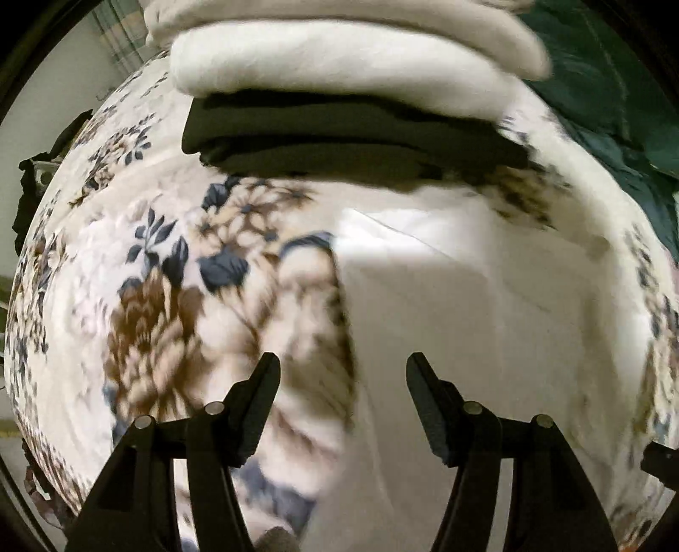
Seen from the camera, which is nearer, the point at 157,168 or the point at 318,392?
the point at 318,392

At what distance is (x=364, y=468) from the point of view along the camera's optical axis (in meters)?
0.17

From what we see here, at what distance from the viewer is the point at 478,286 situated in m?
0.21

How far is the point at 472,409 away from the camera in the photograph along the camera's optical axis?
2.76 inches

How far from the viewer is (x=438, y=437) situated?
7.0 cm

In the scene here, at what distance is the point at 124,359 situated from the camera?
191 mm

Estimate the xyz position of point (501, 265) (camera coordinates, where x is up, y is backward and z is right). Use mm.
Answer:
(21, -216, 153)

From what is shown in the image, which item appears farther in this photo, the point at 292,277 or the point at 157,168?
the point at 157,168

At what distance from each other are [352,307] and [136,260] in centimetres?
24.7

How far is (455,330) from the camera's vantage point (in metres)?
0.20

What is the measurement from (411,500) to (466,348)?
139mm

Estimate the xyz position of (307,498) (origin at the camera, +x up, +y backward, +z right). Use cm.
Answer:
(-16.8, -15.5, -2.8)

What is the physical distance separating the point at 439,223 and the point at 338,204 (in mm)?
97

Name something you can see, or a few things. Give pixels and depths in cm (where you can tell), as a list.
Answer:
- flowered blanket (169, 297): 21.3 cm
- white garment (467, 306): 20.6 cm
- dark green cloth (616, 105)

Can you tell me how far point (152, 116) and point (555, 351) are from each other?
0.70 meters

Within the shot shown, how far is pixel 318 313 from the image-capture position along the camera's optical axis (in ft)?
0.67

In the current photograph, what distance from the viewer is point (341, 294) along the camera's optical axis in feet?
0.69
